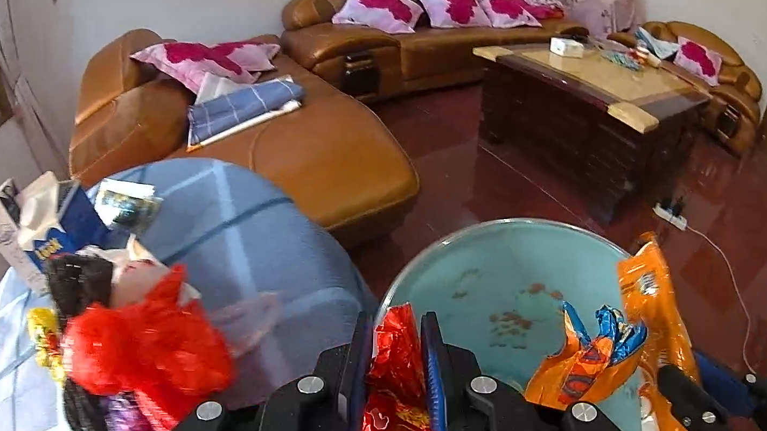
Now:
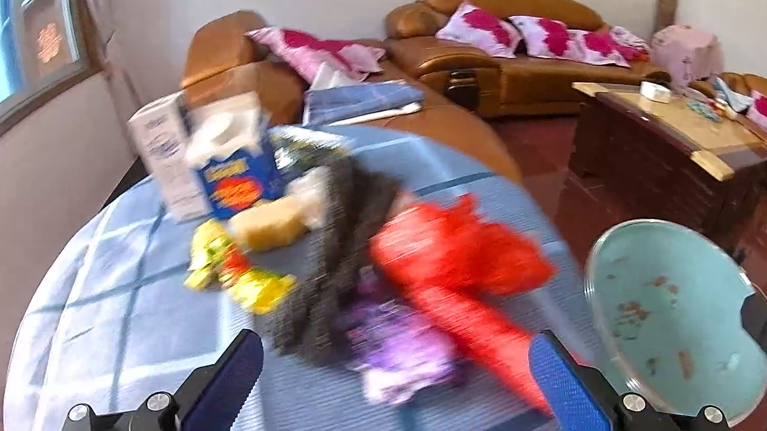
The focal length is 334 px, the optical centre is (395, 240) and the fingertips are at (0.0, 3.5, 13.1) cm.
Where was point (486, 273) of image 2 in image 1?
[155, 376]
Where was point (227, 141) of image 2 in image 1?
[39, 224]
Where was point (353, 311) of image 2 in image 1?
[102, 399]
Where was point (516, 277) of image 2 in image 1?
[188, 376]
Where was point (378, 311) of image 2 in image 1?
[115, 400]
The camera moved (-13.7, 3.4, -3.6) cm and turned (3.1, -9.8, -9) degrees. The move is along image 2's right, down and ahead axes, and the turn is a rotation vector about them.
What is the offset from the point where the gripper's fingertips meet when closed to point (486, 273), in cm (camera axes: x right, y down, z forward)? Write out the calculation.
In image 1: (155, 376)
Lens distortion: too large to triangulate
Estimated depth ≈ 15.5 cm
Right of the camera ≈ 4.4 cm
Down from the camera ≈ 1.6 cm
Offset = (right, down, depth) - fingertips = (4.4, 1.6, 15.5) - (0.0, 3.5, 13.1) = (4.4, -1.9, 2.4) cm
Between the fingers? no
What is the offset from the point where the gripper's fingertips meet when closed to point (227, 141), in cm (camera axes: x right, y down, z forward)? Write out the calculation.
In image 1: (39, 224)
Lens distortion: too large to triangulate
Estimated depth ≈ 25.5 cm
Right of the camera ≈ -14.6 cm
Down from the camera ≈ -8.7 cm
Offset = (right, down, depth) - fingertips = (-14.6, -8.7, 25.5) - (0.0, 3.5, 13.1) = (-14.6, -12.2, 12.4) cm
Between the fingers? no
